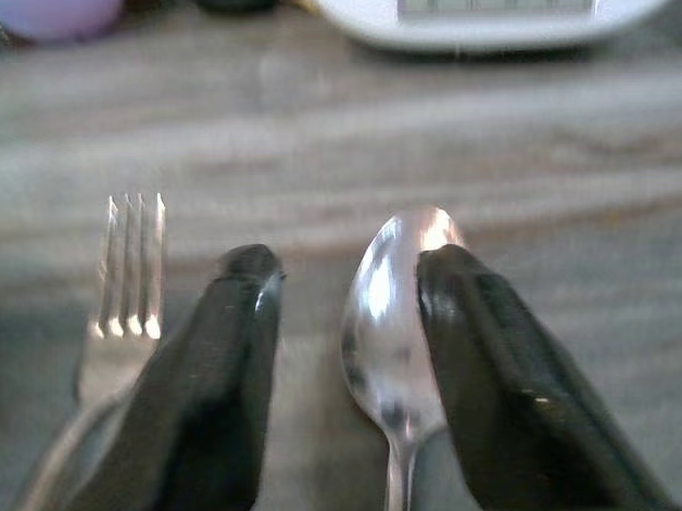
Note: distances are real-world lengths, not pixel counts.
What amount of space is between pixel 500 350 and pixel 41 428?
4.96 inches

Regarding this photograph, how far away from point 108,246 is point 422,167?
5.71 inches

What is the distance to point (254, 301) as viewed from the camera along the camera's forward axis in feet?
0.249

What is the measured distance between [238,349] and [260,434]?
0.65 inches

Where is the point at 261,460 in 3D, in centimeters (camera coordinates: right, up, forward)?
(-1.3, -3.4, 7.3)

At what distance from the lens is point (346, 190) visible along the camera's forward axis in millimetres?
203

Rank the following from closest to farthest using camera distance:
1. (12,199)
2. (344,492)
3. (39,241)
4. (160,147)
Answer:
(344,492) → (39,241) → (12,199) → (160,147)

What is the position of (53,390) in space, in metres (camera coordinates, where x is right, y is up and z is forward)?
(-0.085, -0.040, 0.131)

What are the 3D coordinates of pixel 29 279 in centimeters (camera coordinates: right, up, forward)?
(-11.9, -0.9, 16.7)

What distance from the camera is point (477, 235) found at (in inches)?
6.71

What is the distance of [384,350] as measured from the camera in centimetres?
13.2

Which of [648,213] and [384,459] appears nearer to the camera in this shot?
[384,459]

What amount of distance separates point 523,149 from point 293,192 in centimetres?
11.7

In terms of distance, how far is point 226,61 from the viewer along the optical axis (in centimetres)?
36.8

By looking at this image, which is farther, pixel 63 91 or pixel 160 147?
pixel 63 91

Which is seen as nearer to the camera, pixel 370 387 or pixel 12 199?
pixel 370 387

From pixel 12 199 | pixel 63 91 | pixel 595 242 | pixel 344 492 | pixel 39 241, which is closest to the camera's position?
pixel 344 492

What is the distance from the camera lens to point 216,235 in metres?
0.182

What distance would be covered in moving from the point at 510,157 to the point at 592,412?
0.175 m

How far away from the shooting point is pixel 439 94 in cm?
27.7

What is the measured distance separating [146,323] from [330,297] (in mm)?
61

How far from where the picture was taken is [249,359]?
2.61 inches

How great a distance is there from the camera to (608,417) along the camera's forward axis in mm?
62
